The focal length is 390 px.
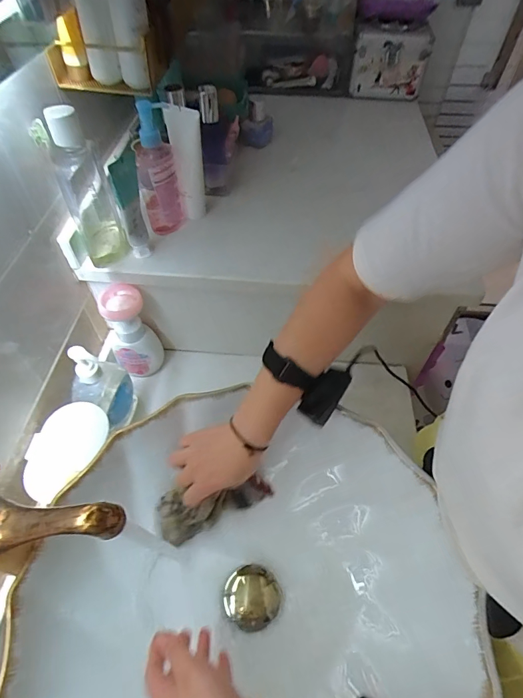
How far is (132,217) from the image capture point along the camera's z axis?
54.2 centimetres

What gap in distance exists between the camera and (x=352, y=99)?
95.2cm

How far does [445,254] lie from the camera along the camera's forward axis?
0.976ft

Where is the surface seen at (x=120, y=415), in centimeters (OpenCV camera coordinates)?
(-21.9, 10.4, 61.3)

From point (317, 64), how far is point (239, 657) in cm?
121.6

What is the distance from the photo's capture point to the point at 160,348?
0.691m

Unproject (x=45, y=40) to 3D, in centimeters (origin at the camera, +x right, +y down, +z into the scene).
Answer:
(-25.6, -36.5, 46.7)

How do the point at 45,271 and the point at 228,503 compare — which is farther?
the point at 45,271

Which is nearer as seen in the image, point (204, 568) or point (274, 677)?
point (274, 677)

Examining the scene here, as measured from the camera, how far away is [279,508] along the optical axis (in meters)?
0.515

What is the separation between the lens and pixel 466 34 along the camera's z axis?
1.036m

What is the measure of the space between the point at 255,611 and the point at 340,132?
954mm

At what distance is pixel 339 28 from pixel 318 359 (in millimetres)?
1015

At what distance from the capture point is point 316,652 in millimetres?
430

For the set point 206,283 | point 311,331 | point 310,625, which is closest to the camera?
point 311,331

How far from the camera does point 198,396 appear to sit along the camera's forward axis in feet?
1.645

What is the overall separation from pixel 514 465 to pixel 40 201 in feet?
1.851

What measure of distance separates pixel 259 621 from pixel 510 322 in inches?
16.76

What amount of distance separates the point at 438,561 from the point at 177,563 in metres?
0.298

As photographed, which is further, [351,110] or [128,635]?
[351,110]

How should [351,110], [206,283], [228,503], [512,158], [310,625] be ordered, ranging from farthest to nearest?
[351,110]
[206,283]
[228,503]
[310,625]
[512,158]

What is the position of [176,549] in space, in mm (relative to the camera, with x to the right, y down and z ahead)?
(-105, 247, 486)

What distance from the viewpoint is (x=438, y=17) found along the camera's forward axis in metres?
0.967
